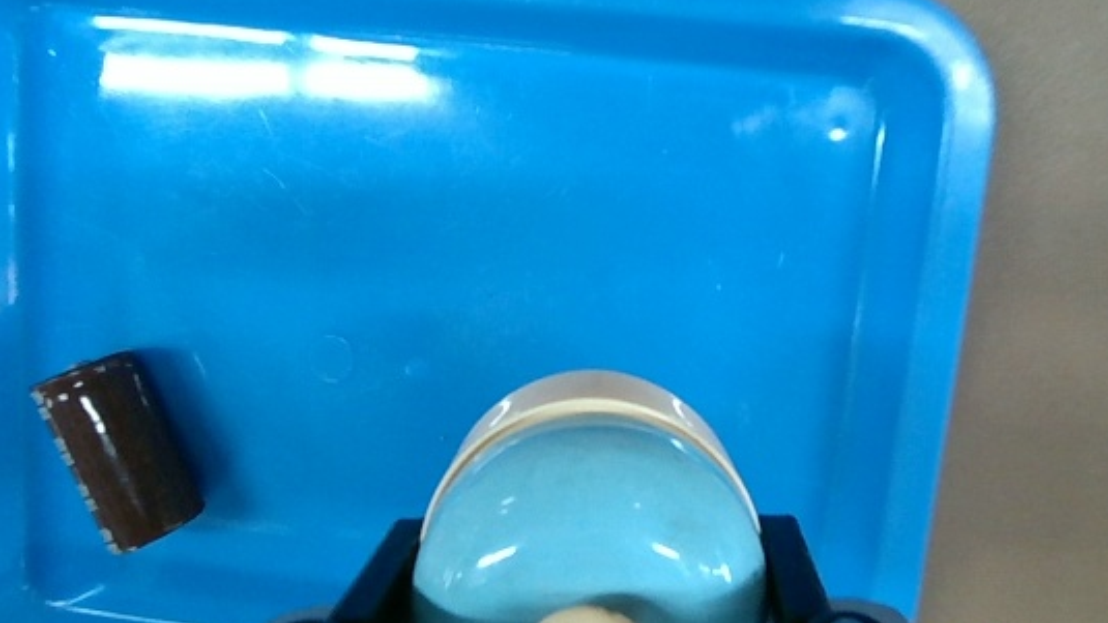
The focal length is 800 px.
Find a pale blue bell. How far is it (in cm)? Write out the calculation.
Pixel: (587, 545)
Opposite edges: (417, 560), (765, 560)
Size in the image = 765 - 417 = 348 px
True size: about 5.5 cm
Distance = focal length * true size / size in the image = 800 * 5.5 / 348 = 12.6 cm
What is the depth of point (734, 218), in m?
0.254
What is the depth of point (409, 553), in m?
0.139
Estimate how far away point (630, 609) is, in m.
0.114
